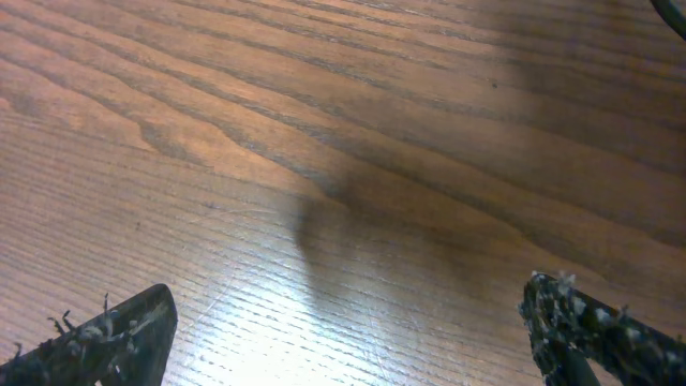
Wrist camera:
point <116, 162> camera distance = 16.9 centimetres
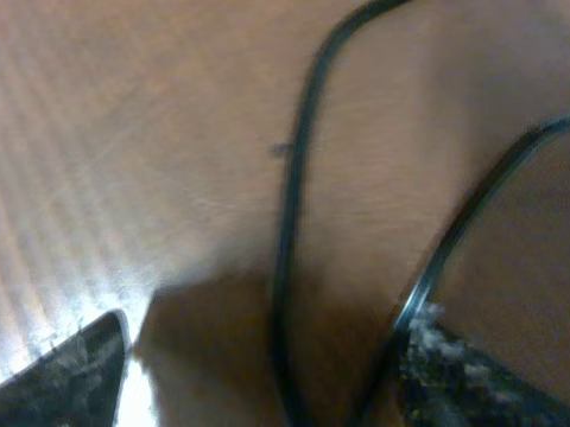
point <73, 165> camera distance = 10.9 centimetres
